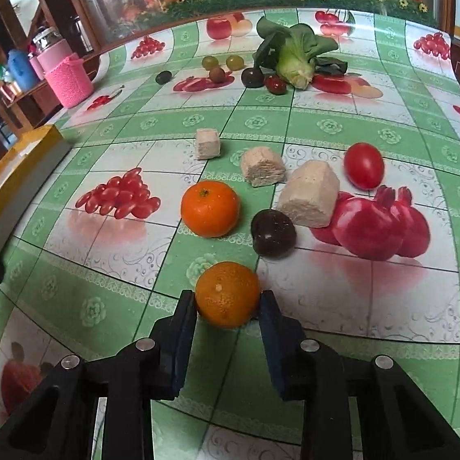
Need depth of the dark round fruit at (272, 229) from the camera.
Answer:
roughly 12.9 cm
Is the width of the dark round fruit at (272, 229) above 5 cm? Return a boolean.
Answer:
false
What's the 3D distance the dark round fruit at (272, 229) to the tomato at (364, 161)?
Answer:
roughly 7.7 cm
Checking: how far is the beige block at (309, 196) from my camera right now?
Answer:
roughly 12.6 cm
